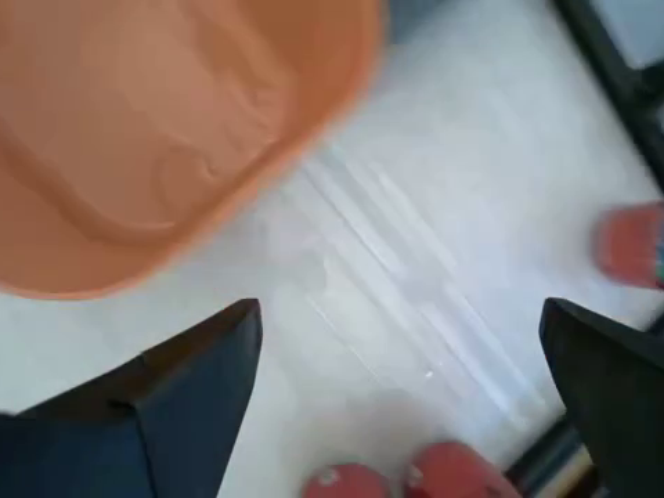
Roughly how far is the spot at (191, 119) from the spot at (447, 454) in the actual scene (mm)?
275
When you look at this picture and think about how far things are from the camera, which would you say is nearer, the spot at (56, 26) or the spot at (489, 199)?
spot at (56, 26)
Depth reading at the spot at (241, 336) (mm)?
92
If I'm looking through this camera, how far away is the spot at (447, 454) (mm)?
302
Can you tell how far the spot at (204, 103) is from the camera (mm)?
279
How far into the scene is the spot at (444, 444), counting from the camera (mm)?
314
